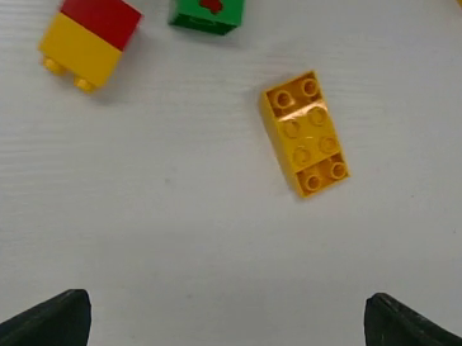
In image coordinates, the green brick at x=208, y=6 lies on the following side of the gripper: left.
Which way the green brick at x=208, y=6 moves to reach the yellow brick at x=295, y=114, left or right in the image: right.
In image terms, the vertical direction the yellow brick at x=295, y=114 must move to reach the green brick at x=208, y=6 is up.
